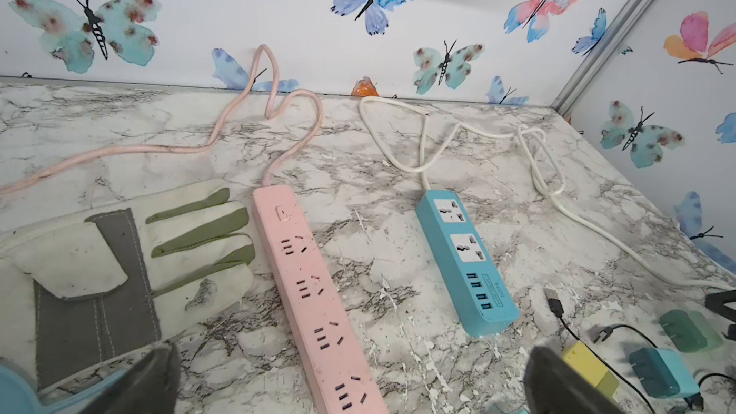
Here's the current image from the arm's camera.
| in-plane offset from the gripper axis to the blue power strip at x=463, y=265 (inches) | right: 5.0 and down: 6.9 |
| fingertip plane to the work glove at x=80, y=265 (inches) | 6.2 |
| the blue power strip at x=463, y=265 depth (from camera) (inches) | 14.8 |
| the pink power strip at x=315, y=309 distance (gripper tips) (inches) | 8.5 |
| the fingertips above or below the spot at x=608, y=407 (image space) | above |
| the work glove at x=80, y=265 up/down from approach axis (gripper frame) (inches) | down: 4.4 |
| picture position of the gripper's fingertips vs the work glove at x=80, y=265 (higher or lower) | lower |
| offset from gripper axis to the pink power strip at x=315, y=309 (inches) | left: 0.9 and down: 5.9 |
